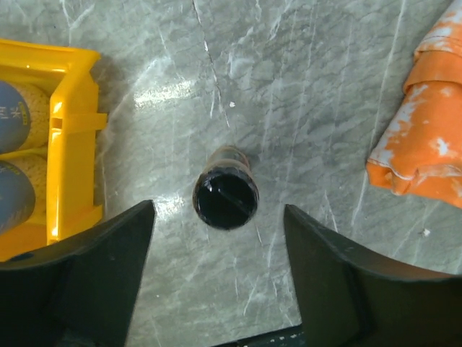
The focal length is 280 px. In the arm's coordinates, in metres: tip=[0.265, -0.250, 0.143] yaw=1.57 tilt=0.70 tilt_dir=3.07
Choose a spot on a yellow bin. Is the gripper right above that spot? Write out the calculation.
Yellow bin: at (58, 70)
Spot straight below the gripper: (218, 198)
Offset right in the picture ≈ -0.119 m
Offset up in the picture ≈ 0.082 m
Picture right, in the arm's axes = (cos(yaw), sin(yaw)) = (cos(1.57), sin(1.57)) = (0.001, 1.000)
Picture up, in the arm's axes = (-sin(yaw), cos(yaw)) = (-1.000, 0.001)
Move = offset right × picture right + offset up × picture up = -0.119 × (0.001, 1.000) + 0.082 × (-1.000, 0.001) = (-0.082, -0.119) m
New position = tip + move = (0.265, -0.250) + (-0.082, -0.119) = (0.183, -0.369) m
Length of the move = √((-0.082)² + (-0.119)²) = 0.145 m
Lined up (within 0.02 m)? 0.145 ≥ 0.02, so no
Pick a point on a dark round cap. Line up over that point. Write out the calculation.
Dark round cap: at (225, 198)
Spot straight below the gripper: (218, 198)
Offset right in the picture ≈ 0.004 m
Offset up in the picture ≈ 0.000 m
Picture right, in the arm's axes = (cos(yaw), sin(yaw)) = (cos(1.57), sin(1.57)) = (0.001, 1.000)
Picture up, in the arm's axes = (-sin(yaw), cos(yaw)) = (-1.000, 0.001)
Move = offset right × picture right + offset up × picture up = 0.004 × (0.001, 1.000) + 0.000 × (-1.000, 0.001) = (0.000, 0.004) m
New position = tip + move = (0.265, -0.250) + (0.000, 0.004) = (0.265, -0.246) m
Length of the move = √(0.000² + 0.004²) = 0.004 m
Already lined up (within 0.02 m)? 0.004 < 0.02, so yes
